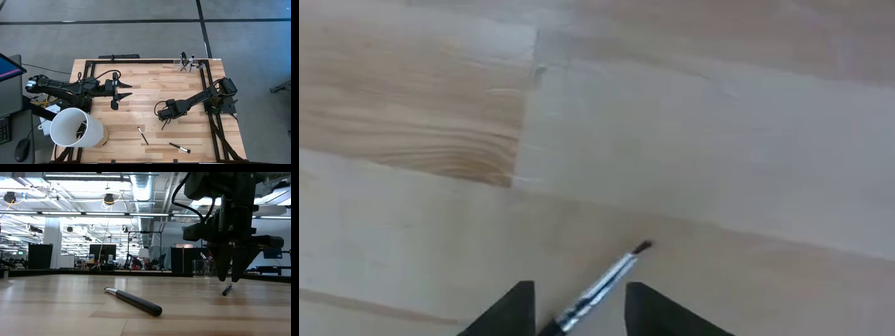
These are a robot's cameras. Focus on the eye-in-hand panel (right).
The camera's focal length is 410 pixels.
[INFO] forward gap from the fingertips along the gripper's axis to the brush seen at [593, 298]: 1 centimetre
